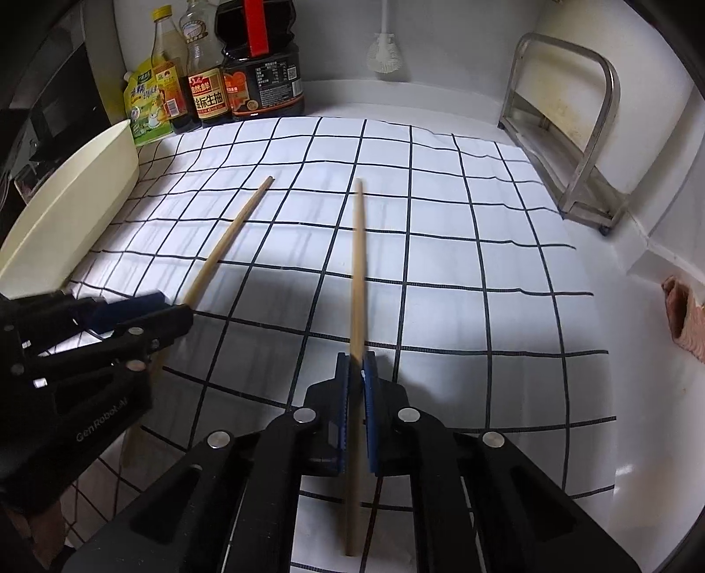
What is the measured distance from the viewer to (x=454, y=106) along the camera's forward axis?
295mm

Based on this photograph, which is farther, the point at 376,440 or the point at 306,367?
the point at 306,367

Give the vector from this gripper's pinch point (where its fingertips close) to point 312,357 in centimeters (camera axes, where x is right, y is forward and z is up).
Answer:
(-2.1, 0.0, 0.9)

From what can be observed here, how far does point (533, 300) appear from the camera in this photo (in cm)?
13.2

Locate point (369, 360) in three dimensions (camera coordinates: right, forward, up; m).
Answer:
(0.006, 0.113, -0.025)

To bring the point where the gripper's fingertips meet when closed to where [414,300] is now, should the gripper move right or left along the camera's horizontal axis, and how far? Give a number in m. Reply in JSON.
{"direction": "right", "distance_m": 0.031}

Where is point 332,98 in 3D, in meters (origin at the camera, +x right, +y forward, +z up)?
(-0.031, 0.313, 0.292)

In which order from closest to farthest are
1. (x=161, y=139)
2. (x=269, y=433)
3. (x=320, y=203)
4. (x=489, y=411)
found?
1. (x=269, y=433)
2. (x=489, y=411)
3. (x=320, y=203)
4. (x=161, y=139)

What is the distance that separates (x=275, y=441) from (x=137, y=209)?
0.930 feet

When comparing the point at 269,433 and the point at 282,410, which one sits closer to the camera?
the point at 269,433

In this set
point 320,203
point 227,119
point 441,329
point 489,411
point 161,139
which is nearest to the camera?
point 489,411

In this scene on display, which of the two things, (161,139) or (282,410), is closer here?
(282,410)

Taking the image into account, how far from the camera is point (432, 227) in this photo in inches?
6.68

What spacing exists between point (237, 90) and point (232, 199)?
17.6 centimetres

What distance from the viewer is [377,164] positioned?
0.207m

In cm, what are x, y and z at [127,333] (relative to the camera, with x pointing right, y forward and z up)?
(-9.3, 8.1, -1.3)

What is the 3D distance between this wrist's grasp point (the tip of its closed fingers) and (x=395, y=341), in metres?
0.025

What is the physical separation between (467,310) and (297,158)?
0.629 ft

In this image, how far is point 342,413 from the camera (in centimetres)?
8.0

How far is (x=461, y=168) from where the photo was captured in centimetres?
20.3

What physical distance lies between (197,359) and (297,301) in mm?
66

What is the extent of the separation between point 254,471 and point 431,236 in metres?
0.158

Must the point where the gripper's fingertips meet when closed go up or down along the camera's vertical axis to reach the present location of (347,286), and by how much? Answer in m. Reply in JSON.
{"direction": "up", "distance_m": 0.044}

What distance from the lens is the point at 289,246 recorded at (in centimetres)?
16.6

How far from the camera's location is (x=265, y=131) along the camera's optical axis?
0.235 meters

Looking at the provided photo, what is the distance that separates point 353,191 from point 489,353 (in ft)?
0.482

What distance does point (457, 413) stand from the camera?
0.110 metres
